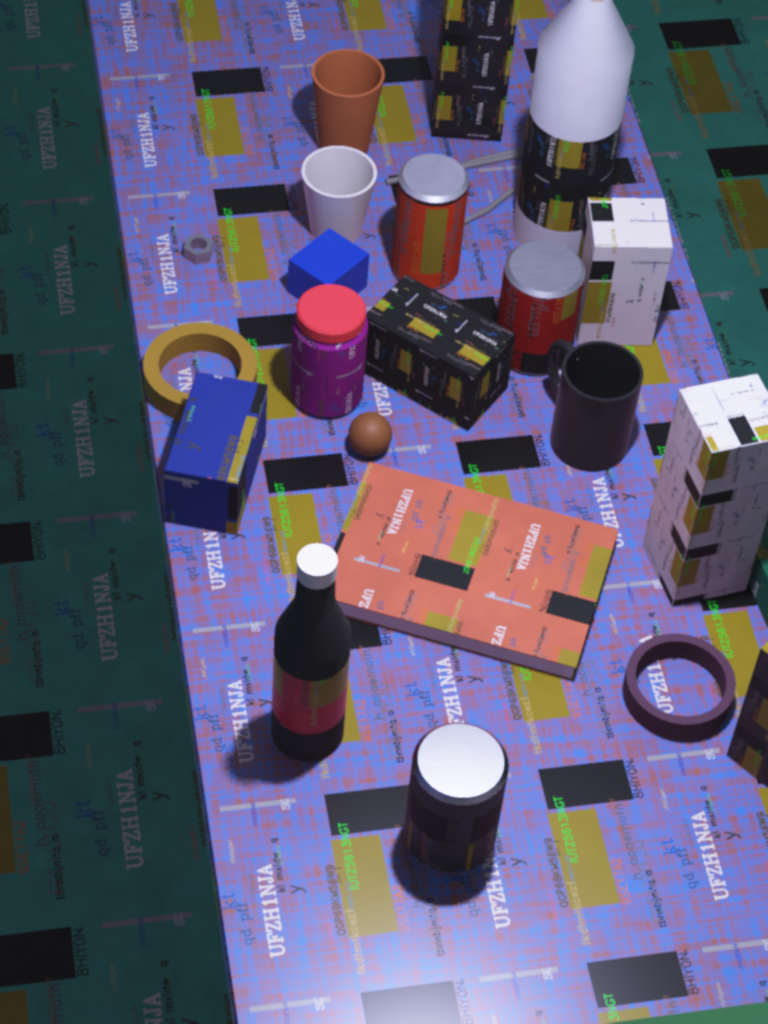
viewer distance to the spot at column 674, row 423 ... 1.91 m
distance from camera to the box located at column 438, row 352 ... 2.07 m
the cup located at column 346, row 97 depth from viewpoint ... 2.25 m
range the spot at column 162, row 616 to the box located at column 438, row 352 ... 1.04 m
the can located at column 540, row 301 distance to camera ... 2.08 m
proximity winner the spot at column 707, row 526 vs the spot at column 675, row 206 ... the spot at column 707, row 526
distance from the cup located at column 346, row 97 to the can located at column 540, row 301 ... 0.32 m
